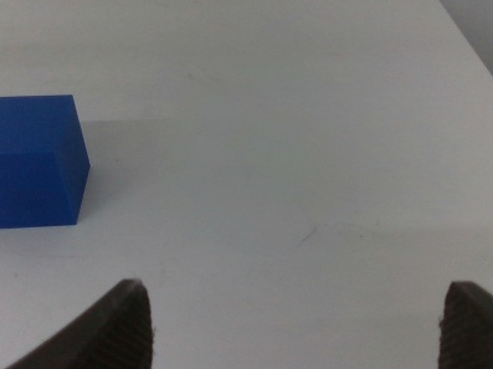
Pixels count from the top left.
Where does the blue cube @ <16, 155> sit, left or right, with respect to the gripper? Answer in a sentence.
Answer: The lateral correction needed for the blue cube @ <16, 155> is to the left.
How far forward along the tool axis does the blue cube @ <16, 155> sit relative to the gripper's fingertips? Report lengths in centimeters. Answer in a sentence.
Answer: Only counting the approach direction, the blue cube @ <16, 155> is forward of the fingertip plane by 15.6 cm.
